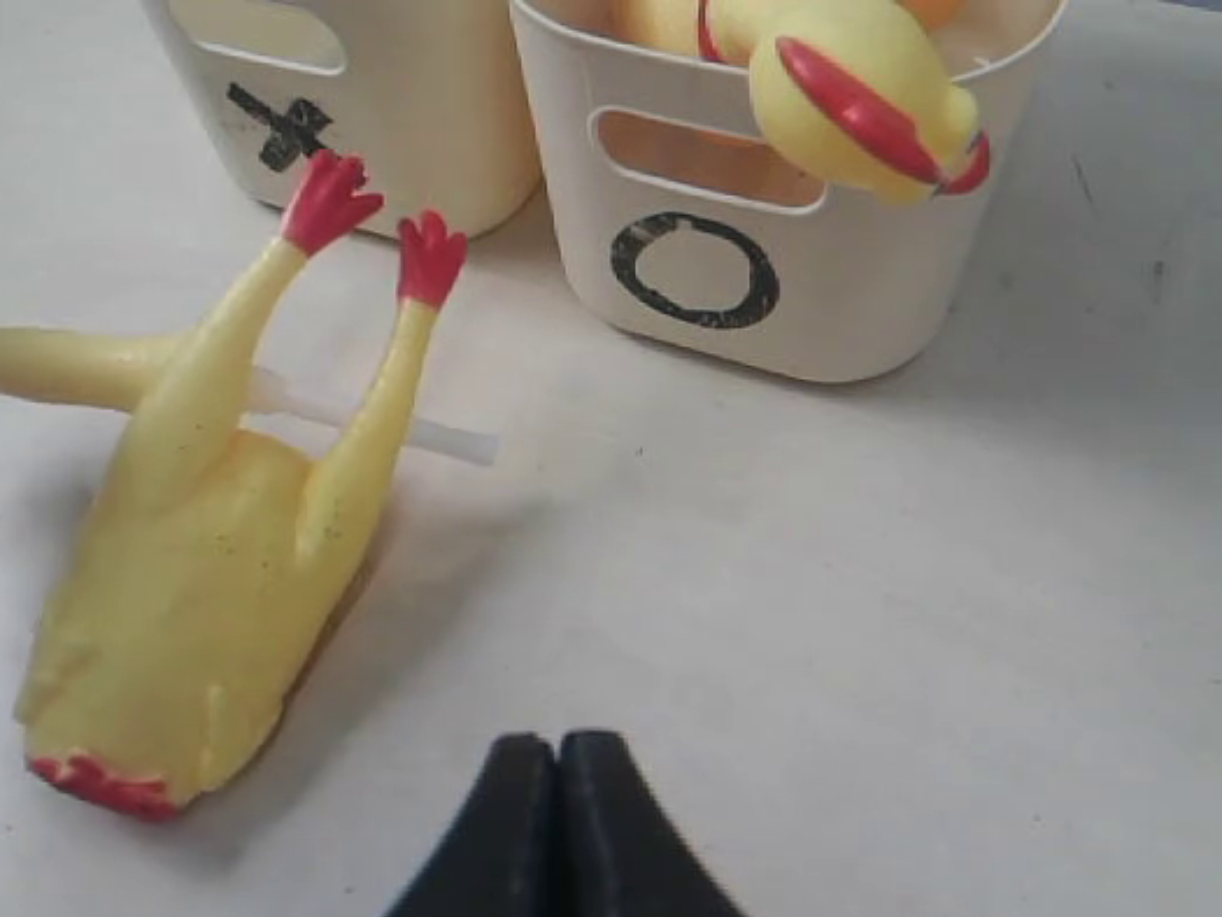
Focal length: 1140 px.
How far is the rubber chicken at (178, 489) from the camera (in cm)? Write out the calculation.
Actual span ≈ 16.0 cm
Edge pixels: (79, 795), (252, 266)
Span in pixels = √((252 − 79)² + (795 − 266)²) = 557 px
Distance from the camera = focal length × actual span / span in pixels = 1140 × 16.0 / 557 = 32.7 cm
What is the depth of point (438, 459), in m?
0.44
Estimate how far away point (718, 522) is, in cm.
41.5
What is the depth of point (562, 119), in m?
0.38
